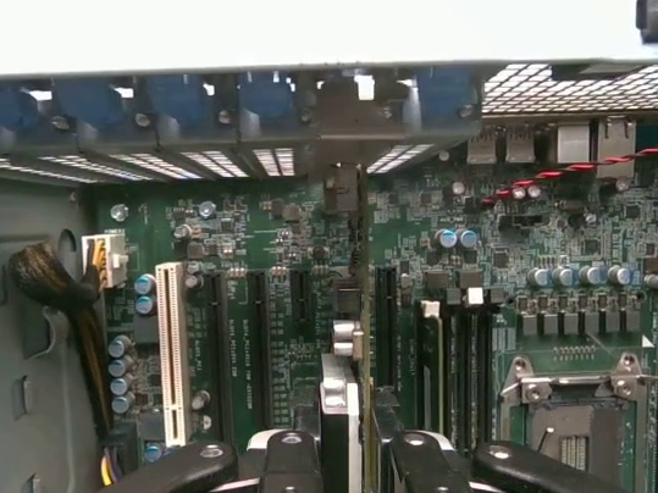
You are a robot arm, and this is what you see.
the point at (181, 126)-the point at (621, 278) closer to camera = the point at (181, 126)
the point at (407, 272)-the point at (403, 3) closer to camera = the point at (403, 3)
the point at (287, 172)-the point at (10, 134) closer to camera = the point at (10, 134)
the point at (150, 239) distance to camera = 22.8 cm
the point at (181, 126) to the point at (621, 278) straight line = 21.8 cm
